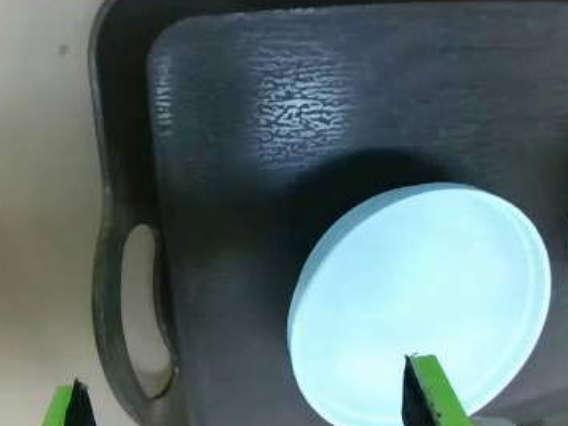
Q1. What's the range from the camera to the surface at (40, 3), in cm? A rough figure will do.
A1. 19 cm

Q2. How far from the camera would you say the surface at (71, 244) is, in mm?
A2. 226 mm

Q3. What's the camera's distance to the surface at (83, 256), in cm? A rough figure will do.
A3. 23 cm

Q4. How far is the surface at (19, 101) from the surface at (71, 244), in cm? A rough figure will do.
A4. 6 cm

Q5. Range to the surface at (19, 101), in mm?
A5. 202 mm

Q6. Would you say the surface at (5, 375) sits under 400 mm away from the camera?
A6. yes

